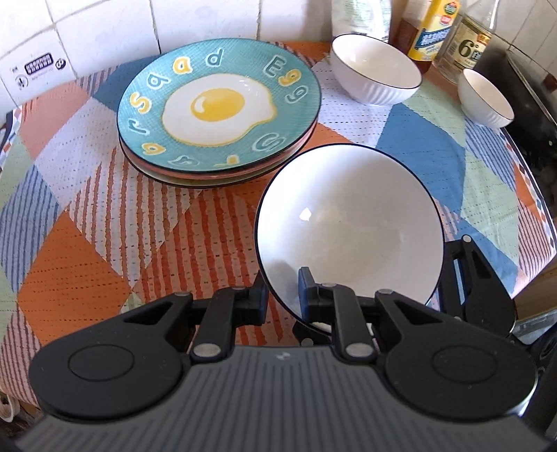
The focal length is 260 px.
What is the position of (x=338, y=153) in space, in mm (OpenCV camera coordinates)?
(35, -37, 154)

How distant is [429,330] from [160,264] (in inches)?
7.67

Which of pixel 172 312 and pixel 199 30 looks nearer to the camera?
pixel 172 312

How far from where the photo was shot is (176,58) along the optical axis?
0.245m

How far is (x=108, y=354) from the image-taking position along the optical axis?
50mm

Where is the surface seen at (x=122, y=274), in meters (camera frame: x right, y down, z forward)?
(-0.134, 0.050, 0.187)

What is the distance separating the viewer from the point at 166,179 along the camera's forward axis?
18.8 cm

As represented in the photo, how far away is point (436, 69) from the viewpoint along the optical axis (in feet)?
1.276

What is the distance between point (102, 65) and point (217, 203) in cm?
31.6

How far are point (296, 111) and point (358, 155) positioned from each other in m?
0.105

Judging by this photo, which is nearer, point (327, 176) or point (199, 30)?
point (327, 176)

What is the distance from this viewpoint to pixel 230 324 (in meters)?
0.074

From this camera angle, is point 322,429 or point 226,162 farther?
point 226,162

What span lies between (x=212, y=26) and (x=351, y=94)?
22.3 cm

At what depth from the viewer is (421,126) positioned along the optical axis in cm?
29.8

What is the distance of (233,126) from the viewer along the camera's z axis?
0.761 ft

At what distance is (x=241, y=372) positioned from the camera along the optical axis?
0.053m

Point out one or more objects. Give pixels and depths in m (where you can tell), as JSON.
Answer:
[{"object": "dark stove", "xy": [529, 115]}, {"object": "large white bowl", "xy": [352, 223], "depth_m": 0.173}, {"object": "cloth-covered counter", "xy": [87, 223], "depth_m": 0.200}]
